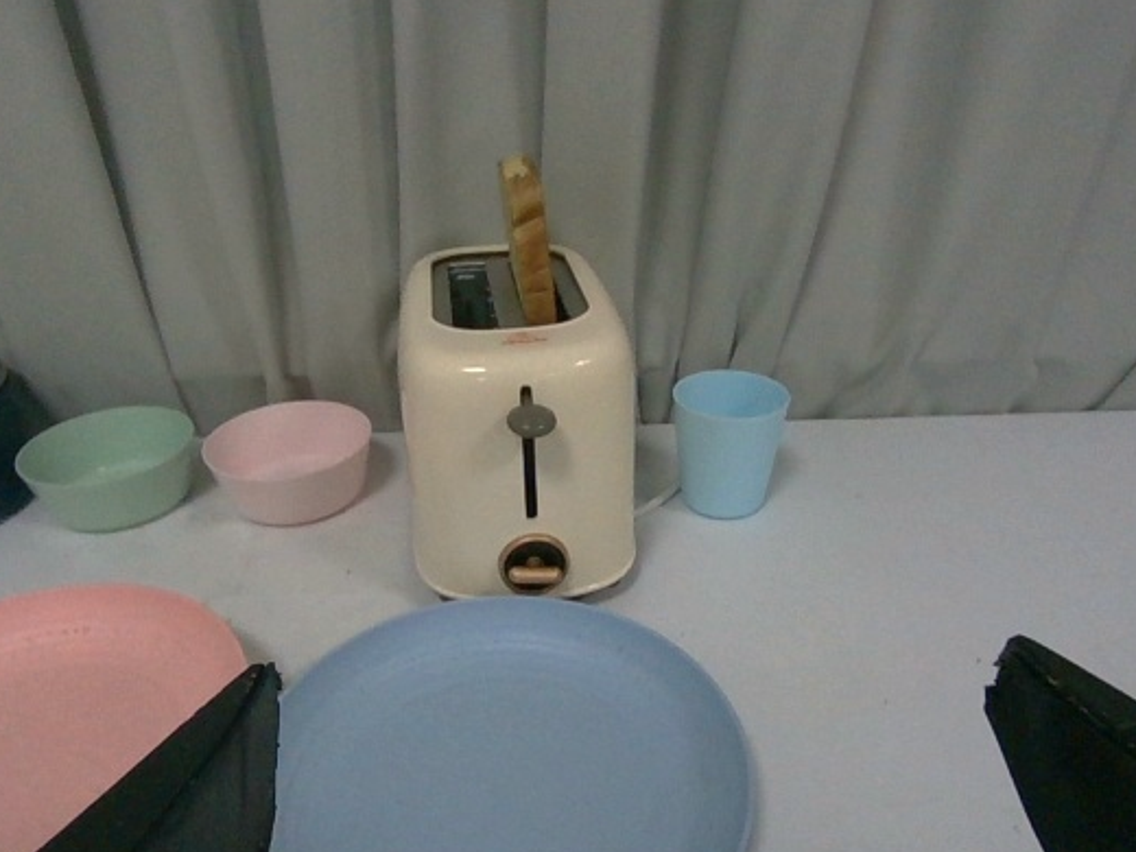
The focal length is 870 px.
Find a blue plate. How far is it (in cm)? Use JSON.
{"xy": [516, 800], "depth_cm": 39.4}
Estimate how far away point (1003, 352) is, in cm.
68.9
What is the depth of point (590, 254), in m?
0.616
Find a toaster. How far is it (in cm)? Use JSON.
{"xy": [516, 407], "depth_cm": 44.4}
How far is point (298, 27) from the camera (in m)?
0.535
